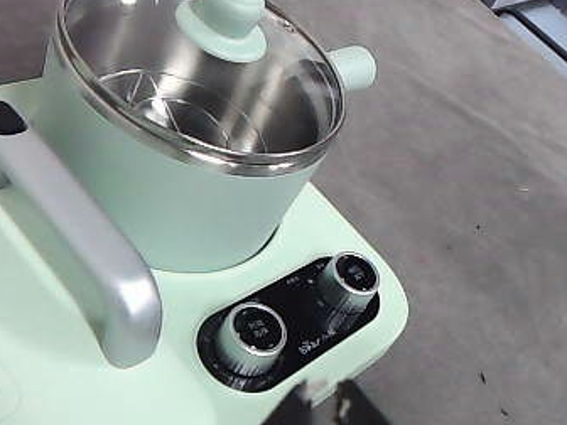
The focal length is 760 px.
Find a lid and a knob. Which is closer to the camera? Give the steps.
Lid: at (171, 63), depth ≈ 47.0 cm
Knob: at (250, 339), depth ≈ 38.2 cm
Comparison: 38.2 < 47.0
Closer: knob
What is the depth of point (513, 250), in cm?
66.8
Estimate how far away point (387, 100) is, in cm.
74.2
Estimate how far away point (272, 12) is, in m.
0.47
